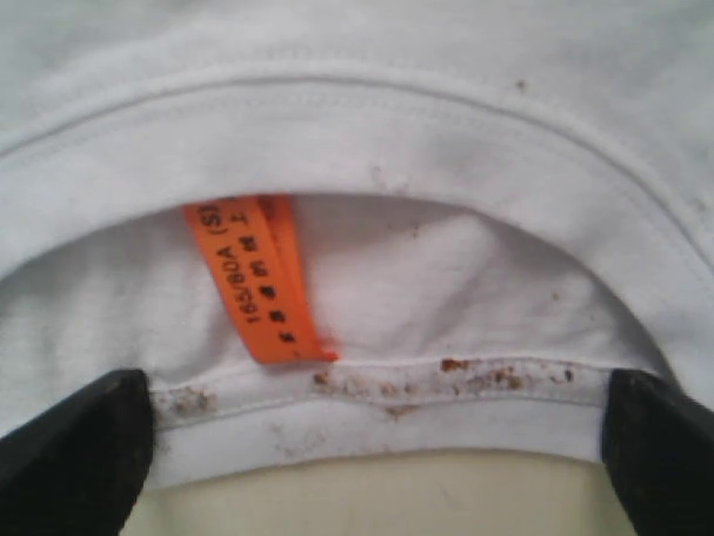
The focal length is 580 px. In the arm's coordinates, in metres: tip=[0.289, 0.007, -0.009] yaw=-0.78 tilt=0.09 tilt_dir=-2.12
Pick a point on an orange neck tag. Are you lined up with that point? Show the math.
Orange neck tag: pixel (265, 283)
Spot straight below the gripper: (382, 411)
Gap right in the image: about -0.020 m
Gap up in the image: about 0.032 m
Image right, in the arm's axes = (cos(yaw), sin(yaw)) = (cos(-0.78), sin(-0.78)) = (0.711, -0.703)
Image up, in the arm's axes = (-sin(yaw), cos(yaw)) = (0.703, 0.711)
Move = gap right * image right + gap up * image up = -0.020 * (0.711, -0.703) + 0.032 * (0.703, 0.711) = (0.008, 0.037) m
Goal = tip + move = (0.289, 0.007) + (0.008, 0.037) = (0.297, 0.044) m
Distance to move = sqrt(0.008^2 + 0.037^2) = 0.038 m
Lined up (within 0.02 m)? 0.038 >= 0.02, so no
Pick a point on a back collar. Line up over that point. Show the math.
Back collar: pixel (388, 407)
Spot straight below the gripper: (382, 411)
Gap right in the image: about 0.001 m
Gap up in the image: about 0.003 m
Image right, in the arm's axes = (cos(yaw), sin(yaw)) = (cos(-0.78), sin(-0.78)) = (0.711, -0.703)
Image up, in the arm's axes = (-sin(yaw), cos(yaw)) = (0.703, 0.711)
Move = gap right * image right + gap up * image up = 0.001 * (0.711, -0.703) + 0.003 * (0.703, 0.711) = (0.003, 0.001) m
Goal = tip + move = (0.289, 0.007) + (0.003, 0.001) = (0.292, 0.008) m
Distance to move = sqrt(0.003^2 + 0.001^2) = 0.003 m
Lined up before moving (within 0.02 m)? 0.003 < 0.02, so yes
